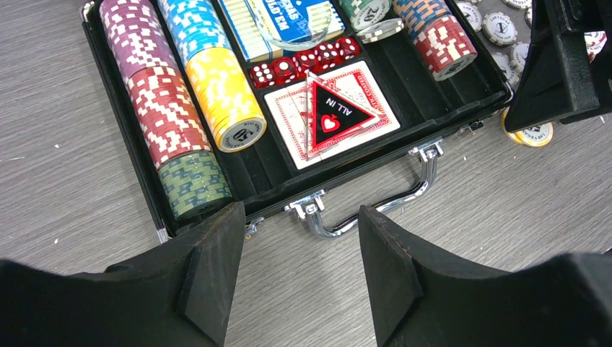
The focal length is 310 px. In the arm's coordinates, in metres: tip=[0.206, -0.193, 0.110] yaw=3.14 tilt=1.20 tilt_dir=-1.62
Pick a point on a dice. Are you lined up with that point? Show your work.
Dice: at (283, 65)
Going straight down, the gripper lands at: (286, 238)
Offset right in the image ≈ -0.006 m
Offset up in the image ≈ 0.131 m
Image right, in the arm's axes = (cos(yaw), sin(yaw)) = (cos(3.14), sin(3.14)) = (-1.000, 0.002)
Image up, in the arm's axes = (-sin(yaw), cos(yaw)) = (-0.002, -1.000)
Move = offset right × image right + offset up × image up = -0.006 × (-1.000, 0.002) + 0.131 × (-0.002, -1.000) = (0.006, -0.131) m
Goal = tip + move = (0.206, -0.193) + (0.006, -0.131) = (0.212, -0.324) m
Length of the move = √(0.006² + (-0.131)²) = 0.131 m
Lined up (within 0.02 m)? 0.131 ≥ 0.02, so no
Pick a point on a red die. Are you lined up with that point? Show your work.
Red die: at (262, 74)
Going straight down, the gripper lands at: (286, 238)
Offset right in the image ≈ -0.023 m
Offset up in the image ≈ 0.121 m
Image right, in the arm's axes = (cos(yaw), sin(yaw)) = (cos(3.14), sin(3.14)) = (-1.000, 0.002)
Image up, in the arm's axes = (-sin(yaw), cos(yaw)) = (-0.002, -1.000)
Move = offset right × image right + offset up × image up = -0.023 × (-1.000, 0.002) + 0.121 × (-0.002, -1.000) = (0.023, -0.121) m
Goal = tip + move = (0.206, -0.193) + (0.023, -0.121) = (0.229, -0.314) m
Length of the move = √(0.023² + (-0.121)²) = 0.123 m
Lined up (within 0.02 m)? 0.123 ≥ 0.02, so no
